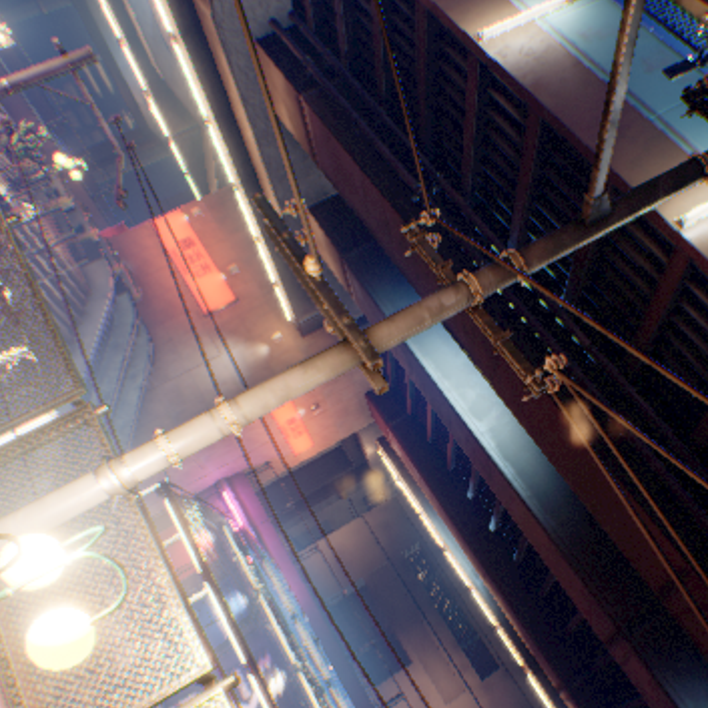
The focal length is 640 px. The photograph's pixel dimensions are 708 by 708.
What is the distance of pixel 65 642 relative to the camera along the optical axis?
305 centimetres

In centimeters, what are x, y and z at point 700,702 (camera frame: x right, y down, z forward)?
(769, 774, 1224)

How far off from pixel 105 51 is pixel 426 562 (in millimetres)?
44889

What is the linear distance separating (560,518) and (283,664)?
1574cm

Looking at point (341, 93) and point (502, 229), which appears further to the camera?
point (341, 93)

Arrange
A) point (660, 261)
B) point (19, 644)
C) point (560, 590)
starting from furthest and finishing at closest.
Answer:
1. point (560, 590)
2. point (660, 261)
3. point (19, 644)

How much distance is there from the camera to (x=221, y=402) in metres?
4.48

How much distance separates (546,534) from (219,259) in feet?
74.0

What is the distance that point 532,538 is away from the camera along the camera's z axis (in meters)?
16.7

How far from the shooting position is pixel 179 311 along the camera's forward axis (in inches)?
1241

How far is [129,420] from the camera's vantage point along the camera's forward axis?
28.0 metres

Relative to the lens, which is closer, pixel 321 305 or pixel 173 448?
pixel 173 448

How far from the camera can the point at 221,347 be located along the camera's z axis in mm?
29990

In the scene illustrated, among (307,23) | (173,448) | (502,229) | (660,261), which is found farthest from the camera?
(307,23)

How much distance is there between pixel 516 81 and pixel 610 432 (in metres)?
5.92

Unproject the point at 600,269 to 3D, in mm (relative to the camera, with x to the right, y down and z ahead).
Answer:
(4292, -1435, 10907)

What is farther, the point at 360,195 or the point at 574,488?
the point at 360,195

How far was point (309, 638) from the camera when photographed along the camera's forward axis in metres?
19.5

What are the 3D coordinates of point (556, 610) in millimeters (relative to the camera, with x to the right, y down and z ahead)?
(8257, 10482, 24044)

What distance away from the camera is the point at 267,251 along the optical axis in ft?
83.4

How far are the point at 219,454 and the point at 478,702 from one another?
2688 centimetres

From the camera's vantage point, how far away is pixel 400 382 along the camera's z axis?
30759mm

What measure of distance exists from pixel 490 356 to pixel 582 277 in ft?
8.93
